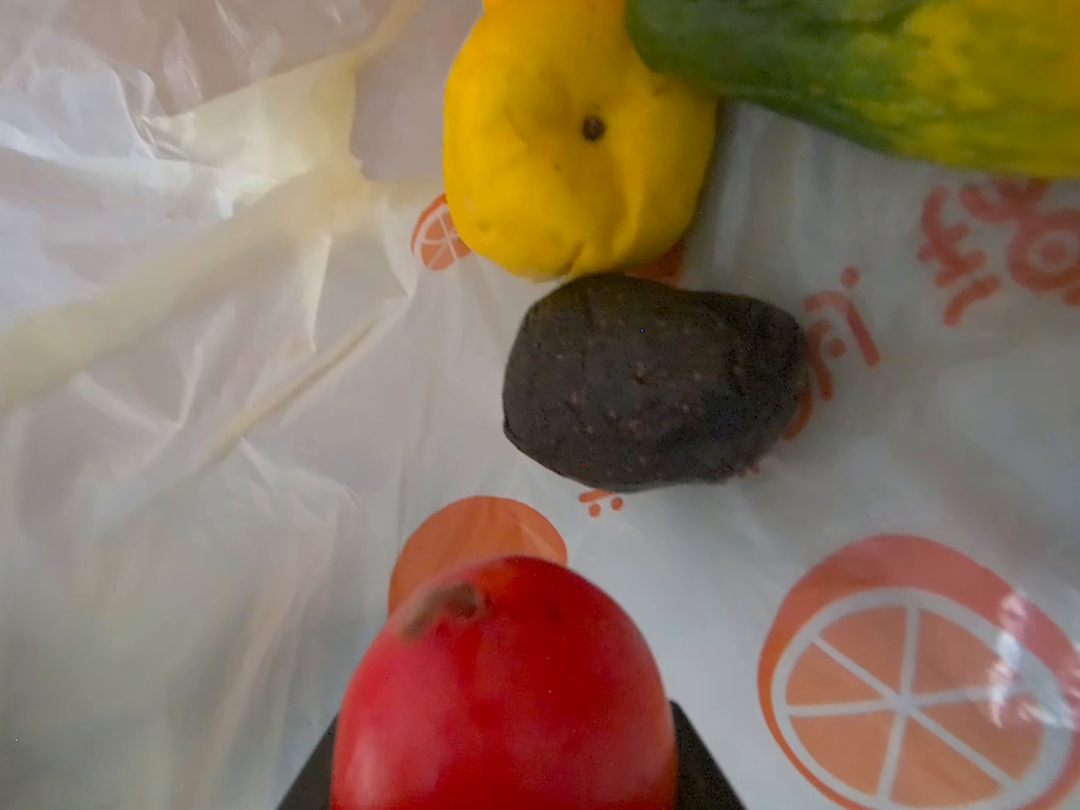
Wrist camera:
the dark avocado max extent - 7 cm
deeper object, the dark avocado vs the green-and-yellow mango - the dark avocado
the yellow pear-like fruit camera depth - 13 cm
